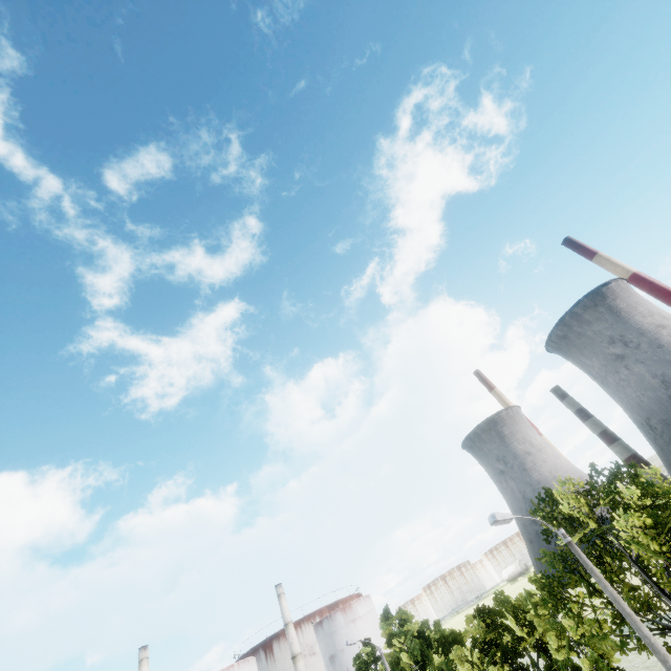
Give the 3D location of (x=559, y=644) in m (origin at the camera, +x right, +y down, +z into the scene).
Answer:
(12.67, 17.47, 18.98)

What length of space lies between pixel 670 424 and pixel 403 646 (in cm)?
7119

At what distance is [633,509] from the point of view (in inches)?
582

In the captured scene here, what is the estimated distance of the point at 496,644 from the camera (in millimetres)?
22062

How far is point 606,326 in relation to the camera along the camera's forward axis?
254 feet

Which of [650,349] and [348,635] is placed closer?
[348,635]

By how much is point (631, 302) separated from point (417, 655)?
85.9 m

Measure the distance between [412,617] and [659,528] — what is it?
1026 inches

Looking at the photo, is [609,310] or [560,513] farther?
[609,310]

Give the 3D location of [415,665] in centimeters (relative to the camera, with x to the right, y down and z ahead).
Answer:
(701, 2882, 2933)

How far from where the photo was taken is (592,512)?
1561 cm

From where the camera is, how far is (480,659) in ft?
78.6

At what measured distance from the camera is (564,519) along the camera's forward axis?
16656mm

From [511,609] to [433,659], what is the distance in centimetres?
1116

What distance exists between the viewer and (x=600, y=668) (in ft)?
57.7

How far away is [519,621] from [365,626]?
5503 cm

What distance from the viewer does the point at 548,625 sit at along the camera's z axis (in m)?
19.7

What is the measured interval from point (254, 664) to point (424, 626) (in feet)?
141

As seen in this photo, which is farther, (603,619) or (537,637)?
(537,637)

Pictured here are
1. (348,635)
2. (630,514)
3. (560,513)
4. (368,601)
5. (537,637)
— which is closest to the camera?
(630,514)

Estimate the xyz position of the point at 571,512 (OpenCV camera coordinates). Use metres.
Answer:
(10.61, 7.93, 15.05)

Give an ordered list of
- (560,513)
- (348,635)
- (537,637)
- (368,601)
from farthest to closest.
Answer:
1. (368,601)
2. (348,635)
3. (537,637)
4. (560,513)

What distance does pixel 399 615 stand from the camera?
31.8 meters
